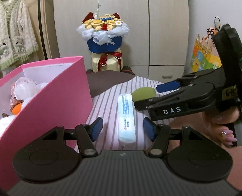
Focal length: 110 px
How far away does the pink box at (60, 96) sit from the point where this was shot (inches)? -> 4.8 inches
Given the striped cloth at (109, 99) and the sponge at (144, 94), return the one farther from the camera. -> the striped cloth
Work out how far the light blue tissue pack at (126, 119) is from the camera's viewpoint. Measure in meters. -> 0.145 meters
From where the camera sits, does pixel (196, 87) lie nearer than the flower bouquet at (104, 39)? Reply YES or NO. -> YES
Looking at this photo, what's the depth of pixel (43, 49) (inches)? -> 20.9 inches
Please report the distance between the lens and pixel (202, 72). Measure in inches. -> 6.5 inches
